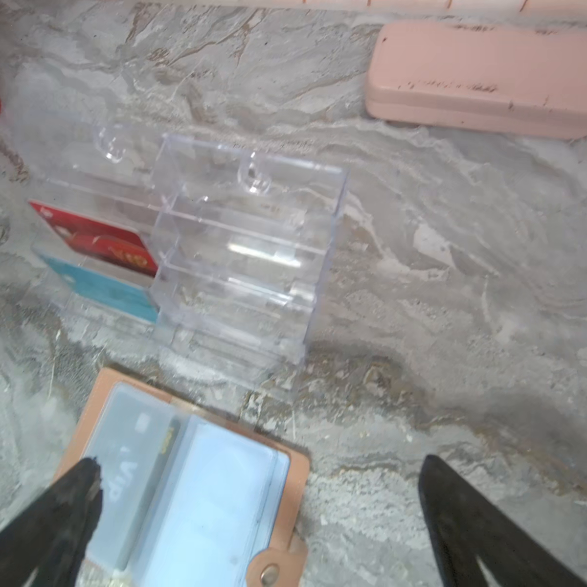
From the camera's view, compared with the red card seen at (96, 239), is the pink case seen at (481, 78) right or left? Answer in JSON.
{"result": "right"}

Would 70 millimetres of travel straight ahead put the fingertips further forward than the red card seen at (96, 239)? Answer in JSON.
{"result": false}

